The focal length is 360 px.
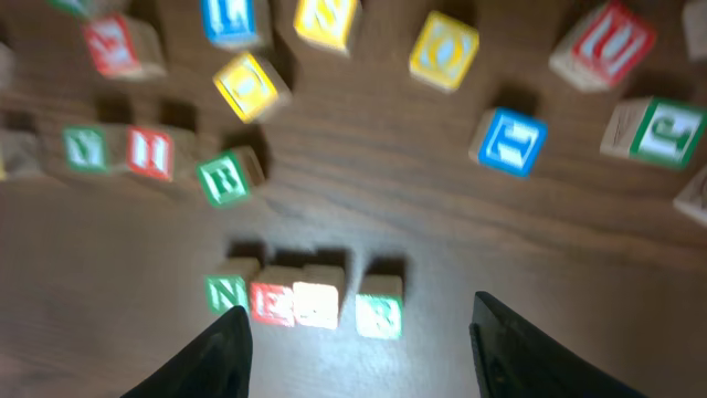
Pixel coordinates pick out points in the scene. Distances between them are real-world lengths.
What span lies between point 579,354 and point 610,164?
13.7 cm

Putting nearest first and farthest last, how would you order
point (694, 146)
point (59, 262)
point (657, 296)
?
point (694, 146), point (657, 296), point (59, 262)

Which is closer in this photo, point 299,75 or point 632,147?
point 632,147

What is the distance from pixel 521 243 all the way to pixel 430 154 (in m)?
0.088

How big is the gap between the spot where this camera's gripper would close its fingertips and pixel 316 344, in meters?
0.209

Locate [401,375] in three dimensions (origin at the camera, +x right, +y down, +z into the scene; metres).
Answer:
(0.040, 0.140, 0.280)

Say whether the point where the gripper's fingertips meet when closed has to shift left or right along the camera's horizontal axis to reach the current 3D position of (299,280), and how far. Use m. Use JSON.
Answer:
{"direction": "left", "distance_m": 0.035}

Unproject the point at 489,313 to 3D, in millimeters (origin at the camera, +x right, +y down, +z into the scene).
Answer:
(32, 27, 82)

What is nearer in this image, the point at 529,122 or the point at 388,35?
the point at 529,122

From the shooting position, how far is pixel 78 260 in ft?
0.986

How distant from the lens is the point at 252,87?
0.706 ft

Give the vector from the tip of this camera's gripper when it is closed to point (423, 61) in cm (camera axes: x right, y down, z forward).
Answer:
(4.1, -11.0, 10.3)

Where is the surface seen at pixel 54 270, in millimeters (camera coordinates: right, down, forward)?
(-256, 63, 307)

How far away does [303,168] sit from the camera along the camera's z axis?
0.831ft

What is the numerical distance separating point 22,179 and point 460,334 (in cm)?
36.9

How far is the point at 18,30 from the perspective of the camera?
26.1 centimetres

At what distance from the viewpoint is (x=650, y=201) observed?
0.736 ft

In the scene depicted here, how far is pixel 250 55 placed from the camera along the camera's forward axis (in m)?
0.211

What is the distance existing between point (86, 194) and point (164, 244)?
7.5cm

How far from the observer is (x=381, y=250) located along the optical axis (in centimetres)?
25.9

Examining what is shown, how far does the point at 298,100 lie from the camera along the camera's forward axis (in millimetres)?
243

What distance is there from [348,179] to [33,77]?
250 mm

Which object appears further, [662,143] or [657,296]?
[657,296]

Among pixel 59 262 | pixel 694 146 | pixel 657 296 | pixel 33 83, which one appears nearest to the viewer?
pixel 694 146

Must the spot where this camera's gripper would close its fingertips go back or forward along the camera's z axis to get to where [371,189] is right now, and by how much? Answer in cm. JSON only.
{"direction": "forward", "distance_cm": 15.5}

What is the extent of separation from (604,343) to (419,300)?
0.132m

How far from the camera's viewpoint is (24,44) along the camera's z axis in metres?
0.263
